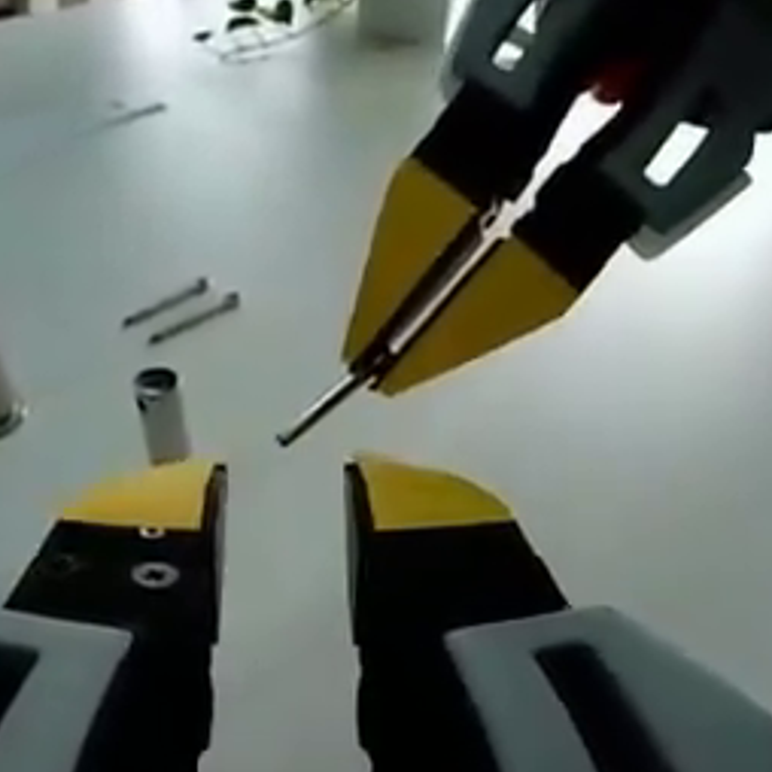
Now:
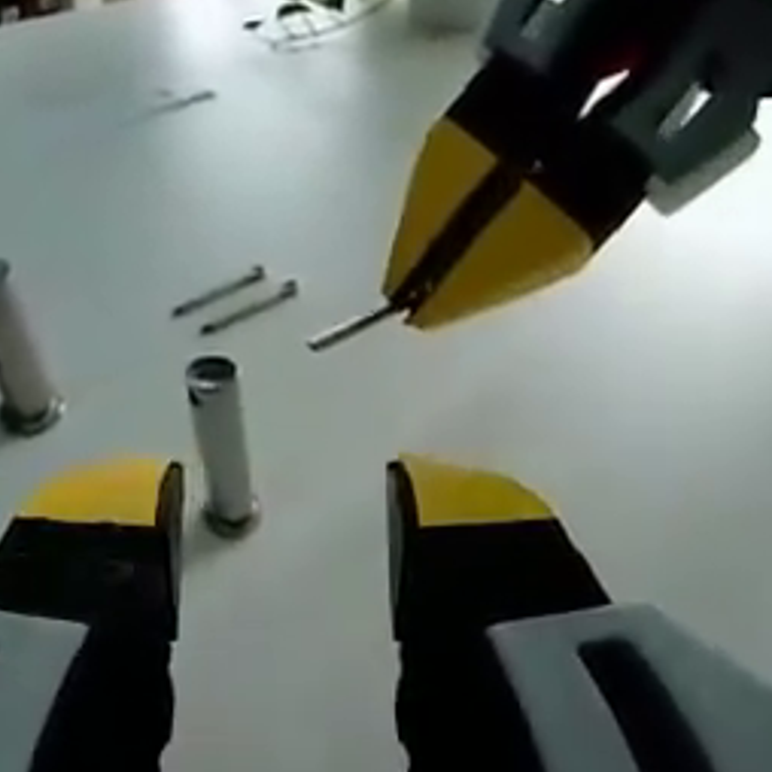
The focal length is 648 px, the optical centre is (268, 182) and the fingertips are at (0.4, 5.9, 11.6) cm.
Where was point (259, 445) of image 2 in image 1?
[203, 446]
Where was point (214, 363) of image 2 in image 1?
[159, 373]
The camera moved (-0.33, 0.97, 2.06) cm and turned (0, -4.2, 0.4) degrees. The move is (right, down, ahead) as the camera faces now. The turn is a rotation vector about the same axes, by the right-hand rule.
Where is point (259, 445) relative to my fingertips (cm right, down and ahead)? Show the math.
Match in image 1: (203, 446)
Lens distortion: too large to triangulate
Depth by eye: about 21.2 cm
Right of the camera: about -0.3 cm
Down from the camera: about 9.1 cm
Offset = (right, down, depth) - fingertips = (-0.3, 9.1, 21.2) - (0.4, 5.9, 11.6) = (-0.7, 3.2, 9.6) cm
Would closing now pinch that exact spot? no
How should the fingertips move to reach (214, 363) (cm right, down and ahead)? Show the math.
Match in image 1: (159, 373)
Lens distortion: too large to triangulate
Depth by eye: about 16.1 cm
Right of the camera = (x - centre x) * depth / focal length = (214 - 268) * 16.1 / 648 = -1.3 cm
Down from the camera = (y - centre y) * depth / focal length = (363 - 182) * 16.1 / 648 = 4.5 cm
Offset = (right, down, depth) - fingertips = (-1.3, 4.5, 16.1) - (0.4, 5.9, 11.6) = (-1.7, -1.4, 4.5) cm
Would closing now pinch that exact spot? no
